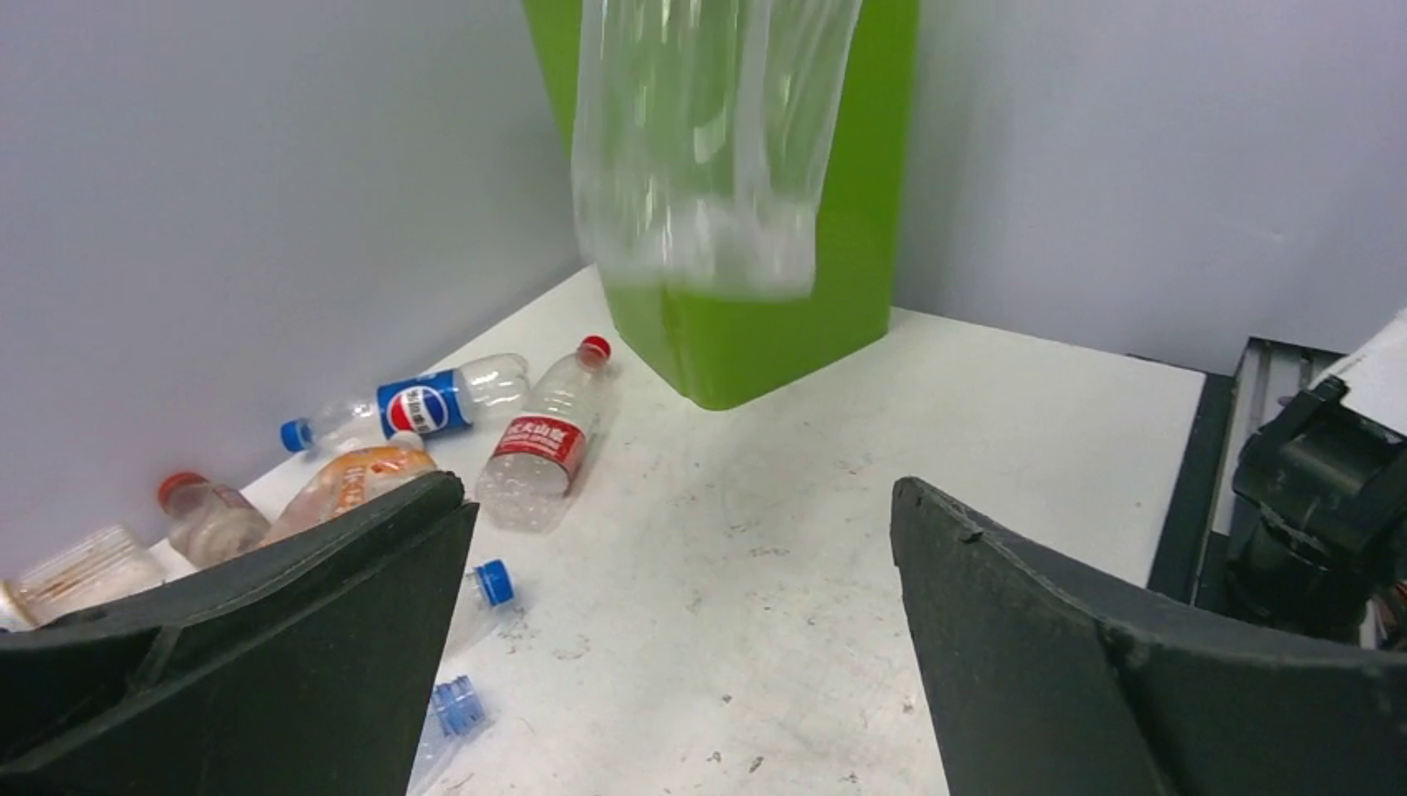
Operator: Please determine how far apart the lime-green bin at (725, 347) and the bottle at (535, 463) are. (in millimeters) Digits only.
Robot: 191
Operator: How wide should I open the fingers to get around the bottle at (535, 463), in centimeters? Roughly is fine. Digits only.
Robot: 6
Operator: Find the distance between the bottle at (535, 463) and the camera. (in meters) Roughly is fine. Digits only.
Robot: 0.58
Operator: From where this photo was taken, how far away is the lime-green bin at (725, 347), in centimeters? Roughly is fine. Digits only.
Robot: 63
